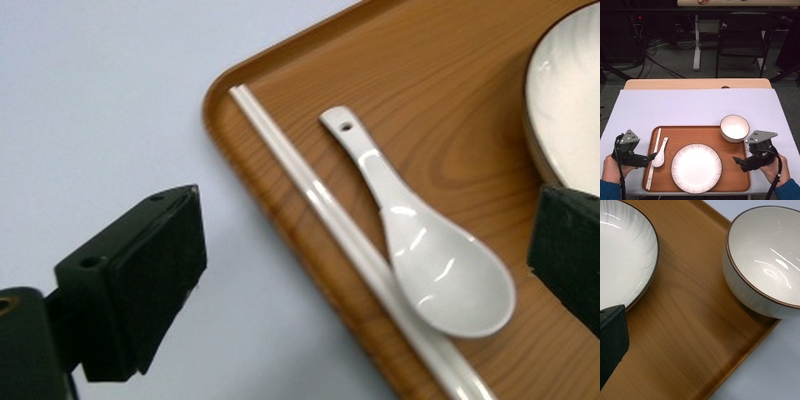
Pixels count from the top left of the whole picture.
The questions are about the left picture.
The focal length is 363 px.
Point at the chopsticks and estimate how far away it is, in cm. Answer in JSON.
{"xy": [347, 232], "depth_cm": 17.2}
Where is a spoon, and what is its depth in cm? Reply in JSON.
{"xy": [422, 238], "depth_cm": 16.2}
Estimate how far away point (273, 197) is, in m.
0.181
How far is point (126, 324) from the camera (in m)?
0.064
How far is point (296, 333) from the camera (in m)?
0.159
